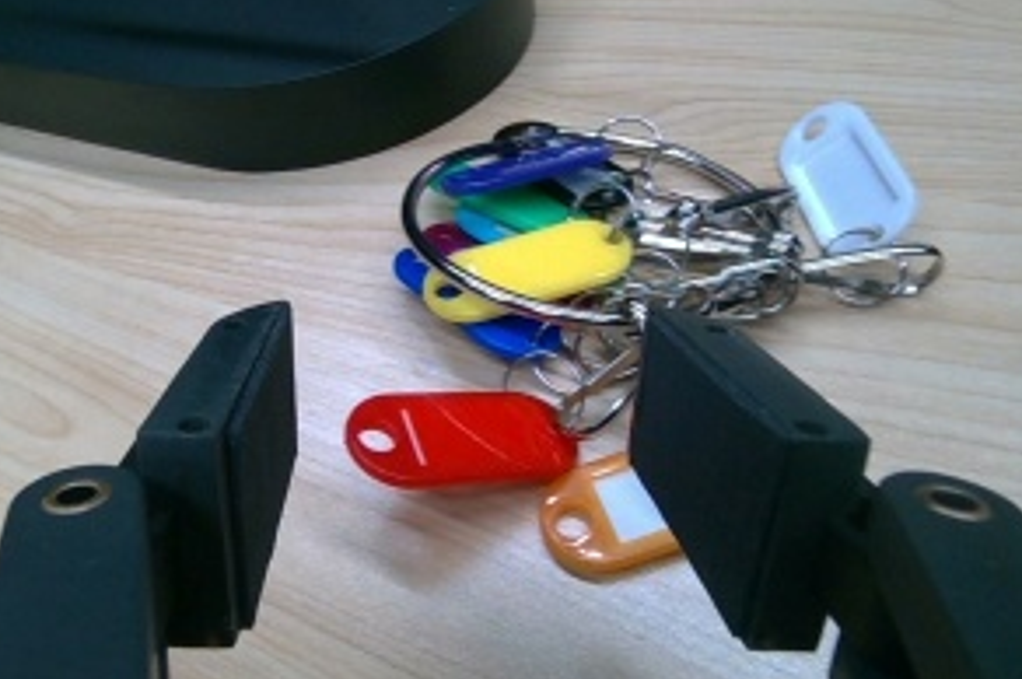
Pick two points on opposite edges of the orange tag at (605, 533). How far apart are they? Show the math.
Real size: about 2.0 cm
Endpoints: (570, 474), (627, 571)
Apparent size = sqrt((627 - 570)^2 + (571 - 474)^2) = 113 px
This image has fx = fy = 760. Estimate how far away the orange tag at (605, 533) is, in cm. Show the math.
Distance = focal length * real size / apparent size = 760 * 2.0 / 113 = 13.5 cm
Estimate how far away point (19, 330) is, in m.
0.207
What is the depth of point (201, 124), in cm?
22.5
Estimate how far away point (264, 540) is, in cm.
8.2
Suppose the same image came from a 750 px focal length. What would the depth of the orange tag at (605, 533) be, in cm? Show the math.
Distance = focal length * real size / apparent size = 750 * 2.0 / 113 = 13.3 cm
